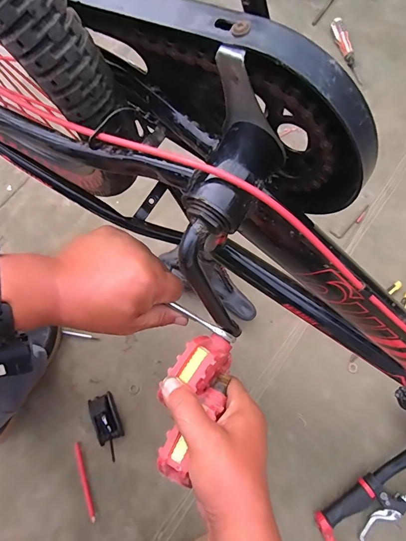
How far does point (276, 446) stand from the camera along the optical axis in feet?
2.236

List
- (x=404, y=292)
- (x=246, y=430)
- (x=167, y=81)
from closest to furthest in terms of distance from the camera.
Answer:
1. (x=246, y=430)
2. (x=167, y=81)
3. (x=404, y=292)

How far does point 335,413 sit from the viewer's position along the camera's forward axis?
2.248ft

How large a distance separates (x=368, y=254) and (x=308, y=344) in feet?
0.805

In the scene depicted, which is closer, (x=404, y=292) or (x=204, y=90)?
(x=204, y=90)

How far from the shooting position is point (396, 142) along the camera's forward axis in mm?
794

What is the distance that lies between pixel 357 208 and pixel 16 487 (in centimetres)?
87.6

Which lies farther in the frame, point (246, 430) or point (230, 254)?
point (230, 254)

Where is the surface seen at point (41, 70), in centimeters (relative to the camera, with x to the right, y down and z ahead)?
(-10.7, -13.2, 23.8)

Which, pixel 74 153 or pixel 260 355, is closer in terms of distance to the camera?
pixel 74 153

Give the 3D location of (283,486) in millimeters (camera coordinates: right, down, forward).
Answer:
(148, 397, 660)

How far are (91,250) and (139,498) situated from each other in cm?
55.7

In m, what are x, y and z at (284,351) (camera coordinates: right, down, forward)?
(0.164, 0.164, 0.729)

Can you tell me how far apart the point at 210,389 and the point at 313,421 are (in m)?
0.451

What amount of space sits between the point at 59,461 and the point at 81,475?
49mm

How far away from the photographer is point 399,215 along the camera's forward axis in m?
0.805

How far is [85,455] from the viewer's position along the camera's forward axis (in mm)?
667

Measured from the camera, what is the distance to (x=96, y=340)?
73.0 centimetres

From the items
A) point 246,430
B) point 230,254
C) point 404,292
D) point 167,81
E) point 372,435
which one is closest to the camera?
point 246,430

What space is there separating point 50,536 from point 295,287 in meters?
0.620

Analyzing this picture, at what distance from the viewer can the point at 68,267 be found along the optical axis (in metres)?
0.299

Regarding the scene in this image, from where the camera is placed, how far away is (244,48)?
197 millimetres

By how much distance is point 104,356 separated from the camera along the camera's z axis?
72.6cm
